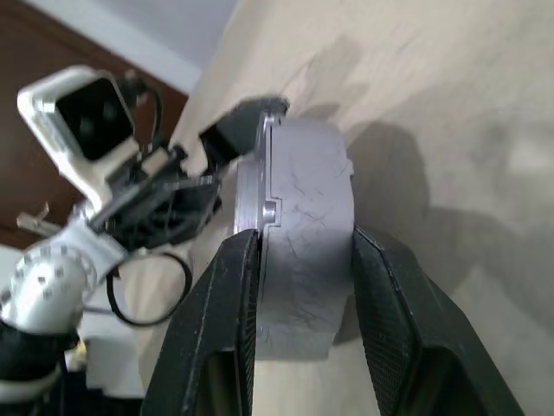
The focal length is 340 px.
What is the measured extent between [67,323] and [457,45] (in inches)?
11.75

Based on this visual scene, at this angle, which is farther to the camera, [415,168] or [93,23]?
[93,23]

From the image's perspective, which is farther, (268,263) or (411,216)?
(411,216)

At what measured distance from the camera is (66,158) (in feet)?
0.641

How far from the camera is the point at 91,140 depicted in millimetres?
198

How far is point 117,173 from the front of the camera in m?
0.204

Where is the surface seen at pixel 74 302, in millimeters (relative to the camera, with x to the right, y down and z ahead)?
(-144, 69, 246)

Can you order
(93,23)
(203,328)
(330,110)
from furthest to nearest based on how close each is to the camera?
(93,23) → (330,110) → (203,328)

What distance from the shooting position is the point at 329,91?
0.225 metres

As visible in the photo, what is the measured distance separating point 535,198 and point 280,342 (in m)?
0.087

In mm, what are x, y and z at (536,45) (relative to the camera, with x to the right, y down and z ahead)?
(91, -56, 117)

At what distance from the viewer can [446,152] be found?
13.1 centimetres

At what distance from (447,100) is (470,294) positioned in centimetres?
8.0

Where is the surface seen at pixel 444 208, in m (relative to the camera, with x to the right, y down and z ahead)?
(0.062, 0.000, 0.123)

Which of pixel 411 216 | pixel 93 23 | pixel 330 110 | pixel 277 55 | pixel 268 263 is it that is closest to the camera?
pixel 268 263

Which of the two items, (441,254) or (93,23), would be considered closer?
(441,254)

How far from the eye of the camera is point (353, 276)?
0.092m

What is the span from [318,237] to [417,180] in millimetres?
67

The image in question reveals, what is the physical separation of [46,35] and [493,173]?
108.3 cm

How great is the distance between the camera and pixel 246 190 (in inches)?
4.40

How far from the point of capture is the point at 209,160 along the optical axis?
22.5cm

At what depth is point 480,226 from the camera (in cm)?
10.9

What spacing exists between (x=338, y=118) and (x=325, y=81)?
4.3cm
